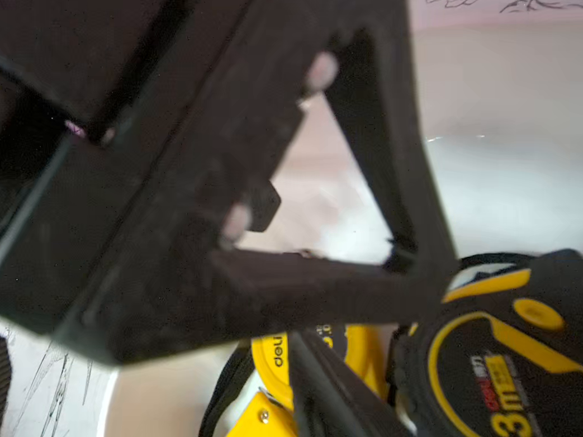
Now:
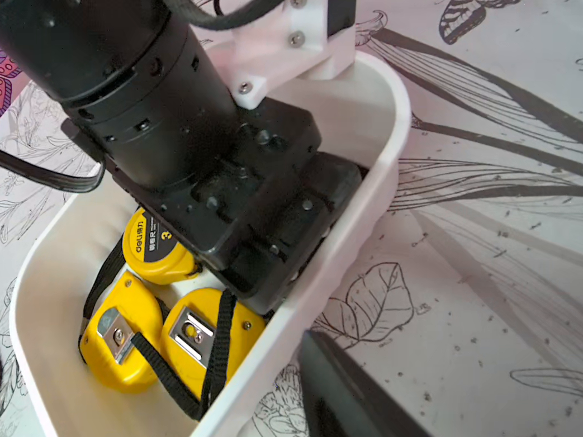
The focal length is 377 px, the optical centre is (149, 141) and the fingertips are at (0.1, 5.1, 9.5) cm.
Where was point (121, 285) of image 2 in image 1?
[252, 416]
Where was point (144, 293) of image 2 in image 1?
[287, 434]
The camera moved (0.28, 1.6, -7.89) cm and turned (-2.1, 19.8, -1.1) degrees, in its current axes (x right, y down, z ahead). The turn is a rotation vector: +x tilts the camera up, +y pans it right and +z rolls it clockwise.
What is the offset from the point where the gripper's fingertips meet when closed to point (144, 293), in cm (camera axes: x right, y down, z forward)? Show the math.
In image 1: (287, 434)
Lens distortion: small
With the camera's turn undone = (287, 434) rotated by (2.1, -19.8, 1.1) degrees = (144, 398)
Parallax in y = 398 − 293 = 105 px
Pixels from centre = 398 − 141 = 257 px
Depth = (focal length × move down − pixels from centre × move ahead) ÷ parallax = (377 × 1.6 − 257 × (-7.89)) ÷ 105 = (603.2 − (-2027.73)) ÷ 105 = 2630.93 ÷ 105 = 25.1 cm
Right of the camera ≈ -0.3 cm
Down from the camera ≈ 9.4 cm
From the fingertips = (right, down, depth) − fingertips = (-0.3, 9.4, 25.1) − (0.1, 5.1, 9.5) = (-0.4, 4.3, 15.6) cm
Between the fingers? no
